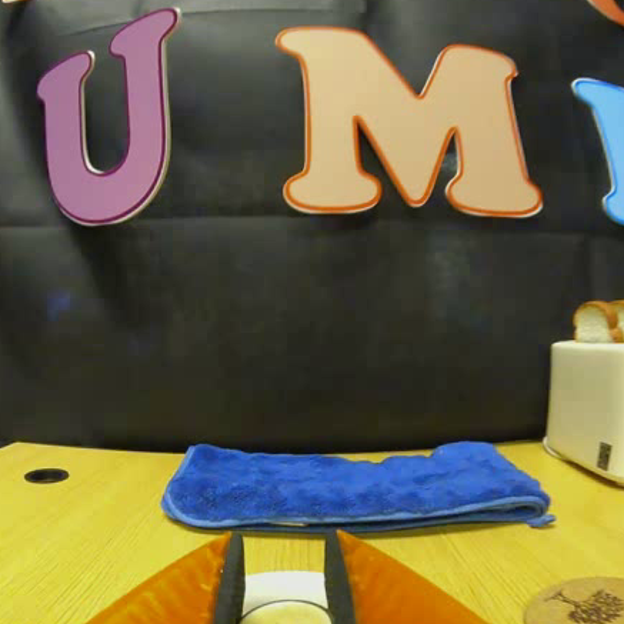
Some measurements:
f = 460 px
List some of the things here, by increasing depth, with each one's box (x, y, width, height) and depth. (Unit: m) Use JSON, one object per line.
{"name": "blue towel", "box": [161, 441, 392, 90], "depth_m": 0.373}
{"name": "colourful letter", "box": [276, 27, 267, 190], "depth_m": 0.503}
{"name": "colourful letter", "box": [37, 9, 143, 217], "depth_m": 0.537}

